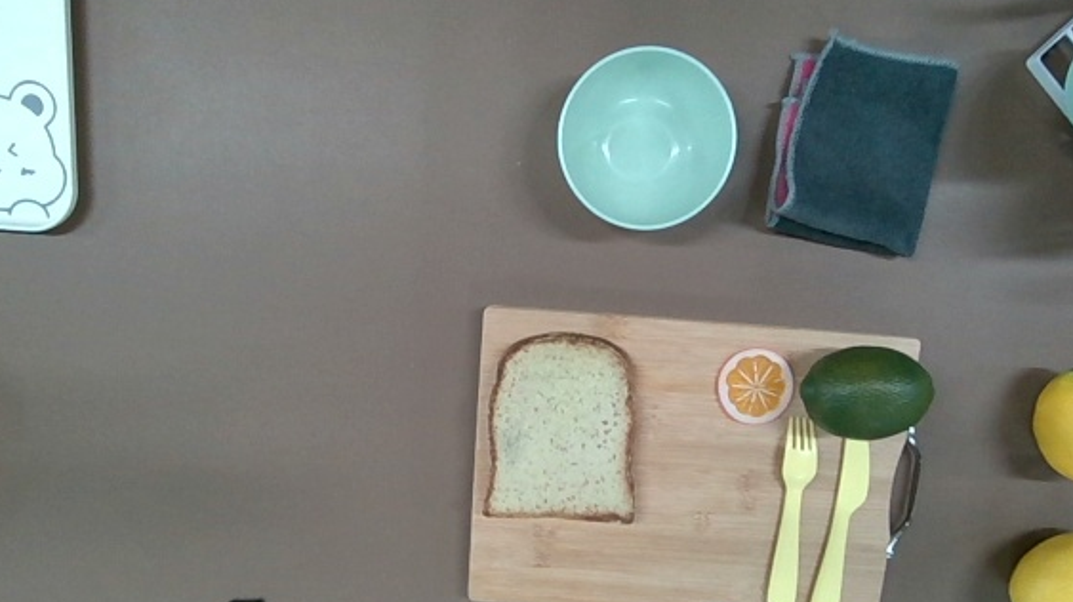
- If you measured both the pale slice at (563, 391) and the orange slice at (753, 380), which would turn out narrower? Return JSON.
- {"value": "orange slice"}
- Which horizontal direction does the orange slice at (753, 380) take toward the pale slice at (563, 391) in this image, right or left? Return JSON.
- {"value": "left"}
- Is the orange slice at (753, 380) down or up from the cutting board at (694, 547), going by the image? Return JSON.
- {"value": "up"}
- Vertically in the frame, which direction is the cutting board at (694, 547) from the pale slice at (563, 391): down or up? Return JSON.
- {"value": "down"}
